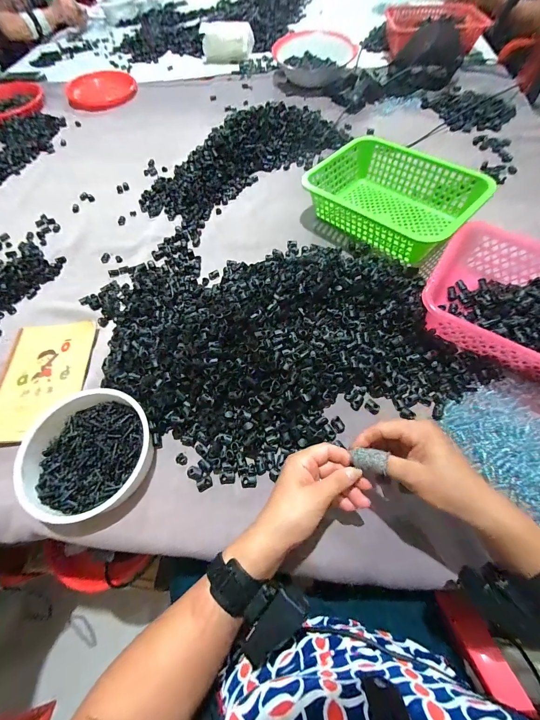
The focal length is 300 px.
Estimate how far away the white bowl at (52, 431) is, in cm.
40.9
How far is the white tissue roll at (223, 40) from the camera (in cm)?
107.5
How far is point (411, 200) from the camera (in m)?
0.557
